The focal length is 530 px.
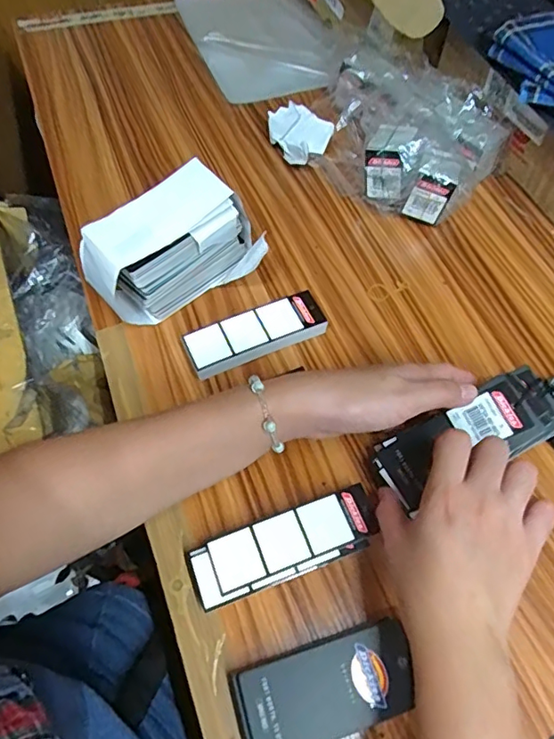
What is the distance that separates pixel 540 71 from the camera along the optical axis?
1.484 ft

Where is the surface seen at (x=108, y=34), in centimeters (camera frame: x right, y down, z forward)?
(-22.6, -44.9, 71.0)

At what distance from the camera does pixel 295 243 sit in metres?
0.53

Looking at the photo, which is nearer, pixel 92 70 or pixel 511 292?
pixel 511 292

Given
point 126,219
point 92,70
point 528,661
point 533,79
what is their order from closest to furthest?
point 528,661 → point 126,219 → point 533,79 → point 92,70

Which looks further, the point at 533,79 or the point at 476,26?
the point at 476,26

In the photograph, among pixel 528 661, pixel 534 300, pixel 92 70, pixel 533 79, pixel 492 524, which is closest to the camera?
pixel 492 524

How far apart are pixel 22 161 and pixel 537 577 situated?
1197 mm

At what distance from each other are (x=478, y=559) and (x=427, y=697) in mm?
76

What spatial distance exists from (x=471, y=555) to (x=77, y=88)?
0.68m

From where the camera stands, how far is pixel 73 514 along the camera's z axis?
0.31m

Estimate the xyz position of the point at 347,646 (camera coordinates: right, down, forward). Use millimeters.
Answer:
(45, 176, 336)

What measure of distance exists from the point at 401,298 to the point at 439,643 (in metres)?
0.31

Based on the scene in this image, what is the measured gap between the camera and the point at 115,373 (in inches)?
18.14

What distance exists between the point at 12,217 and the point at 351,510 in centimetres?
44.9

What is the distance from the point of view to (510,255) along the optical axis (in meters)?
0.54

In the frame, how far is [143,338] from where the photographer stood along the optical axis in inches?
18.30

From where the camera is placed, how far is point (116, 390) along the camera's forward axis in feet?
1.50

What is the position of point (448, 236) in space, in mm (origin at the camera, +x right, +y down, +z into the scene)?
(176, -137, 545)

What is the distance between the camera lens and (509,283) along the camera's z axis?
1.717 ft

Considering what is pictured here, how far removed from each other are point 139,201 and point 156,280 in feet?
0.21

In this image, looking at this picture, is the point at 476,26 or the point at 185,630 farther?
the point at 476,26

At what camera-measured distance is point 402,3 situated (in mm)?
528
